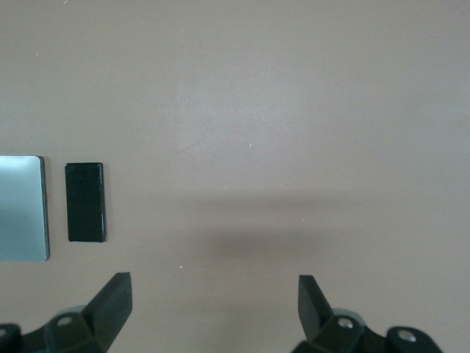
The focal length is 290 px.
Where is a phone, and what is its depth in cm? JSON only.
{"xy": [84, 176], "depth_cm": 55.1}
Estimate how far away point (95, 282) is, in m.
0.575
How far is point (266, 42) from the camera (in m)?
0.524
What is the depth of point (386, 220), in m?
0.545
